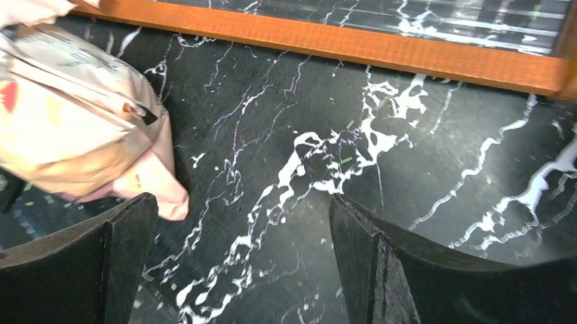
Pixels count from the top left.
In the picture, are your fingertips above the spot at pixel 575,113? no
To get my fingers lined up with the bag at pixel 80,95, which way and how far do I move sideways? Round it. left by 3 inches
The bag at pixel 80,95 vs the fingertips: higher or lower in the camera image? higher
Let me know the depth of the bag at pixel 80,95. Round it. 6 inches
